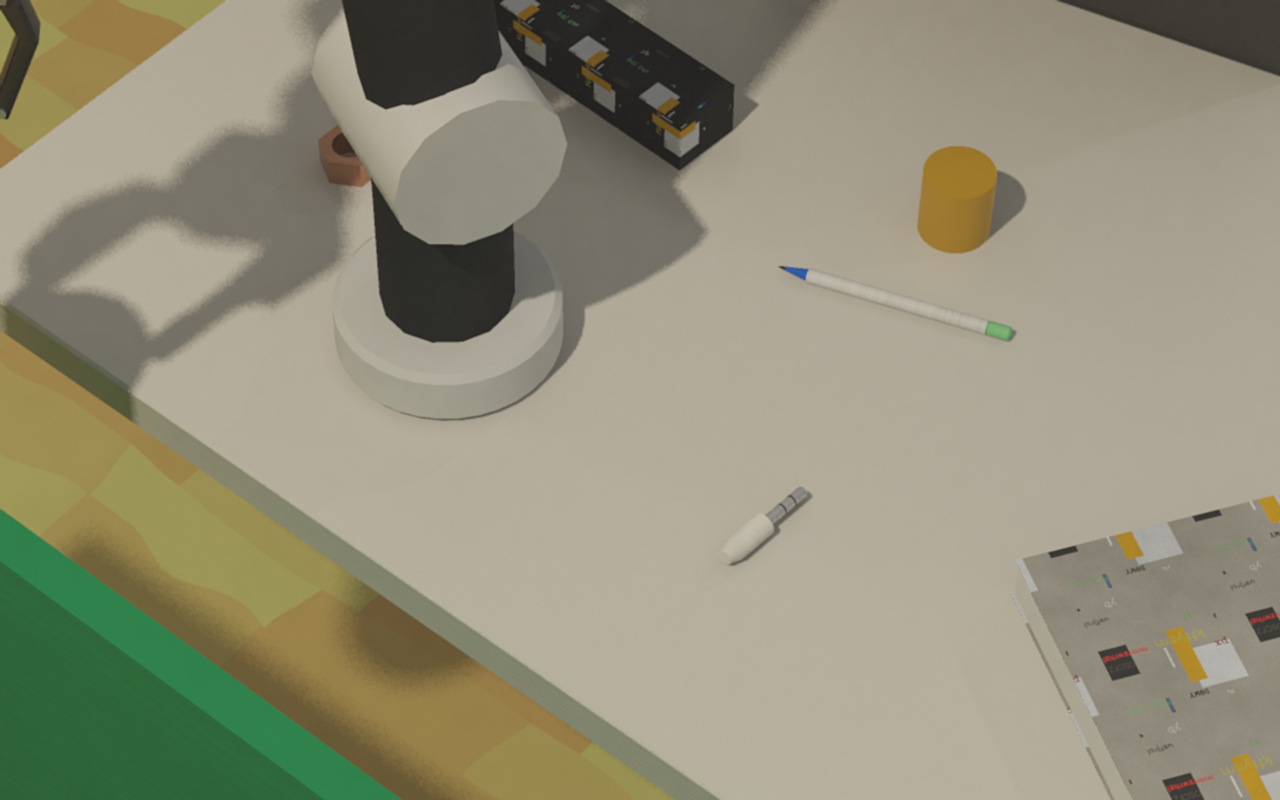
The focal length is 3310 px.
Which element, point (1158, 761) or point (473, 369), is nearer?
point (1158, 761)

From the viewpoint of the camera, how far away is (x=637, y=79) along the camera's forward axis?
1856 mm

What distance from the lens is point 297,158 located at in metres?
1.865

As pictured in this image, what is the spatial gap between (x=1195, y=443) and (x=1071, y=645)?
17.4 centimetres

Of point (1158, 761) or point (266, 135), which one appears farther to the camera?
point (266, 135)

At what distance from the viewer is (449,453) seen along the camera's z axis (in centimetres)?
172.7

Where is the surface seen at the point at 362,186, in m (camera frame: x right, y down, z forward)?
(-0.155, -0.119, 1.851)

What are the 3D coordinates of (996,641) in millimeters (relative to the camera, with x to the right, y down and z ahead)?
(178, 121, 1652)

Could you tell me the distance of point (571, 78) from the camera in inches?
74.27

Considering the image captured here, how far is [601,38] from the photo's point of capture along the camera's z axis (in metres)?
1.877

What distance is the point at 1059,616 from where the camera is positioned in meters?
1.629

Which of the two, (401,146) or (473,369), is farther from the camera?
(473,369)

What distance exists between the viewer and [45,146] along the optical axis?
1.869 m

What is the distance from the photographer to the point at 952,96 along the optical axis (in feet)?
6.245

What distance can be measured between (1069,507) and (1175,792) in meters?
0.198

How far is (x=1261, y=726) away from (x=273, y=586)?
1076 mm

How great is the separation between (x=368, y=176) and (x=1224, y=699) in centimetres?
57.0
